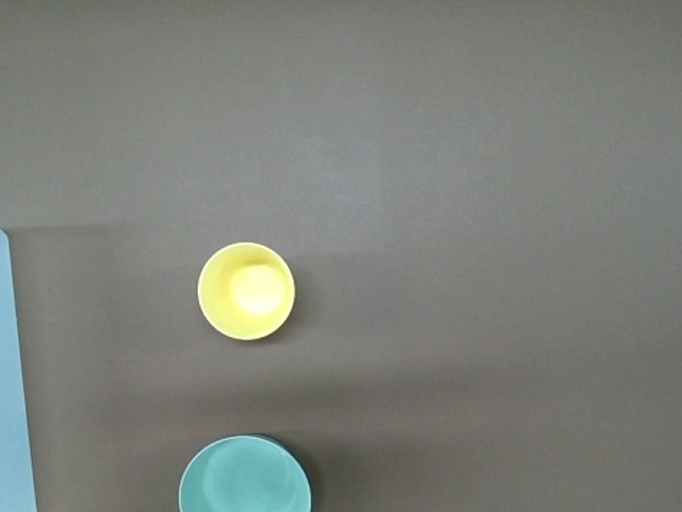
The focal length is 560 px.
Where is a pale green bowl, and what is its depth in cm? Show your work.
Position in the image: (245, 492)
Endpoints: (179, 499), (310, 499)
Span in the image = 310 - 179 = 131 px
Real span ≈ 12.2 cm
Depth = focal length × real span / span in the image = 560 × 12.2 / 131 = 52.2 cm
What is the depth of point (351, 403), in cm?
53.2
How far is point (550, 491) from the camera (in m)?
0.535
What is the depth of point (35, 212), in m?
0.520
